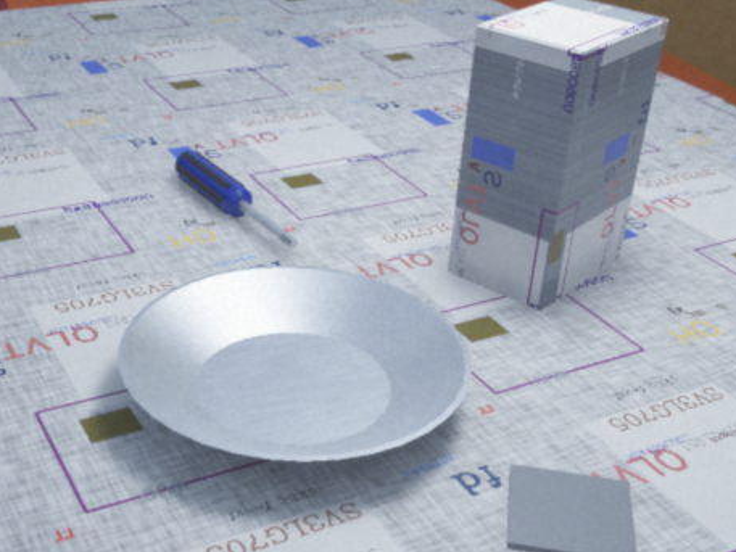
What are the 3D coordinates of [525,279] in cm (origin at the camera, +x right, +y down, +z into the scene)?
(8.9, 0.2, 63.6)

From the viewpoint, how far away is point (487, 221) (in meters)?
0.639

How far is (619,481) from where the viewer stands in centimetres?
50.3

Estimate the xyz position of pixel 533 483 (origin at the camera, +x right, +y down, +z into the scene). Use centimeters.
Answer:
(7.3, 9.2, 49.8)

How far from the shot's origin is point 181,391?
1.737 ft

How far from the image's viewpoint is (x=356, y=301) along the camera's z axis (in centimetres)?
60.0

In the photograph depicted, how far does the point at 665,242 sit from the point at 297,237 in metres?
0.237

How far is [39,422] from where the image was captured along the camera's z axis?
513 millimetres

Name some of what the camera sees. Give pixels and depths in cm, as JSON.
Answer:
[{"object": "box", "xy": [551, 145], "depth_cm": 59.4}, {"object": "plate", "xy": [295, 362], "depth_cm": 56.6}, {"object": "tile", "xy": [570, 515], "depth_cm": 48.1}, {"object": "screwdriver", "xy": [224, 192], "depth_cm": 70.7}]

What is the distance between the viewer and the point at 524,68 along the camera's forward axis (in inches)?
23.17

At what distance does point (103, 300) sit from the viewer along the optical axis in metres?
0.614

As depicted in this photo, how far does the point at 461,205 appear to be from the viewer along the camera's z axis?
0.647m

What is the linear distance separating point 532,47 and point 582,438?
0.202 meters
